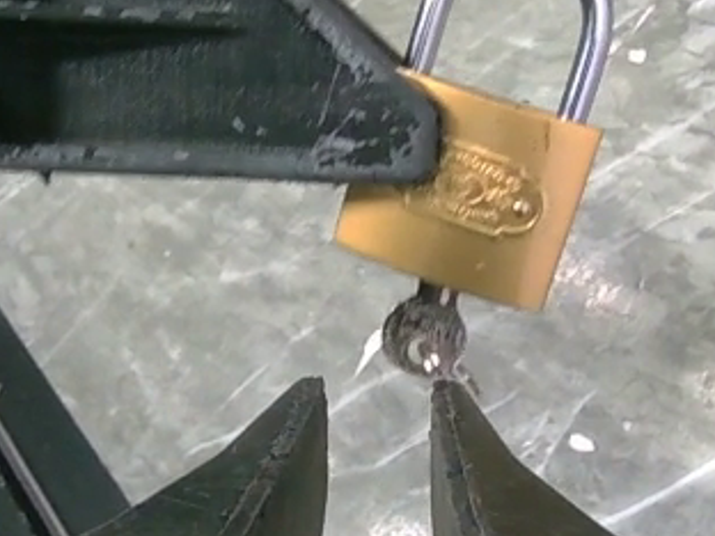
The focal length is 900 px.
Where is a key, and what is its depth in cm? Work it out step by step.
Position in the image: (420, 342)
Opposite edges: (423, 376), (451, 289)
Size in the image = sqrt((451 - 423)**2 + (376 - 289)**2) = 91 px
True size ~ 1.5 cm
Distance from the camera = focal length * true size / size in the image = 900 * 1.5 / 91 = 14.8 cm
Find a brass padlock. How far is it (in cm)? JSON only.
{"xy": [473, 188], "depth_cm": 13.8}
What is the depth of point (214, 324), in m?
0.376
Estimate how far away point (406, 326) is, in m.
0.146
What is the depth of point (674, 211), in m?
0.296
